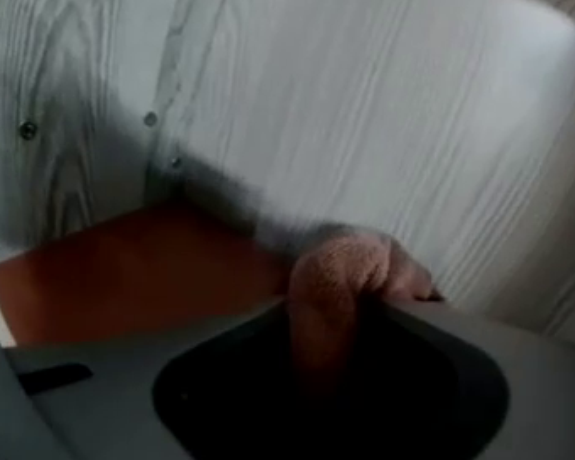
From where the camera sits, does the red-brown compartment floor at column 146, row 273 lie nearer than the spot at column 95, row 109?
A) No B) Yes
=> A) No
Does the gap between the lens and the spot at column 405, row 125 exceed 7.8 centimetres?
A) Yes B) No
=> A) Yes
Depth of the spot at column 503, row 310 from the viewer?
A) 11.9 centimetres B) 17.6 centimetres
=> A) 11.9 centimetres
